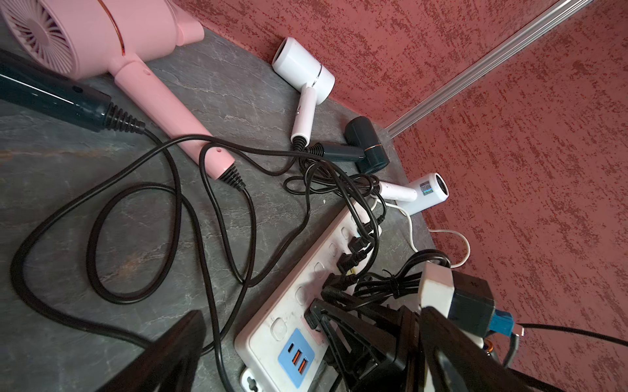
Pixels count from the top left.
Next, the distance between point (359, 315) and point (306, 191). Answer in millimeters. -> 183 millimeters
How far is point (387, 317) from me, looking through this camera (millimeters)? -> 217 millimeters
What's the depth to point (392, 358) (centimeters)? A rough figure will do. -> 18 centimeters
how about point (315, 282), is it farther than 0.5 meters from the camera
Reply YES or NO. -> NO
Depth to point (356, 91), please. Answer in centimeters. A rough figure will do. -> 61 centimeters
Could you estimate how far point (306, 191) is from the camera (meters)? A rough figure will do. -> 0.35 meters
